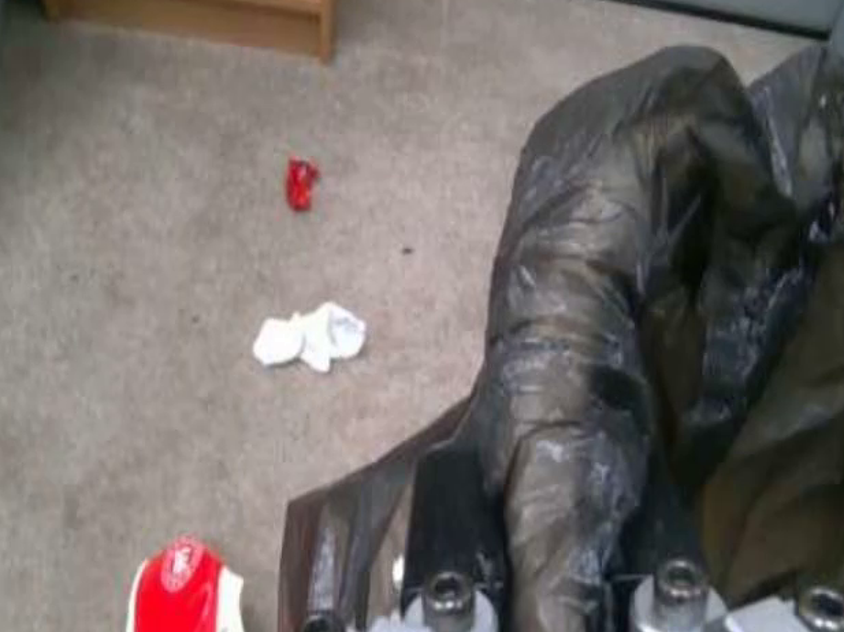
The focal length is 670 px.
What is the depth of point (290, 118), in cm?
91.3
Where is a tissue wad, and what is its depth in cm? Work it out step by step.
Location: (311, 335)
Edge pixels: (254, 357), (365, 326)
Size in pixels = sqrt((365 - 254)^2 + (357 - 326)^2) = 115 px
Real size: about 11.7 cm
Distance from the camera = focal length * real size / size in pixels = 670 * 11.7 / 115 = 68.2 cm
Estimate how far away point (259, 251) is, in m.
0.774
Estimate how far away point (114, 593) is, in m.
0.548
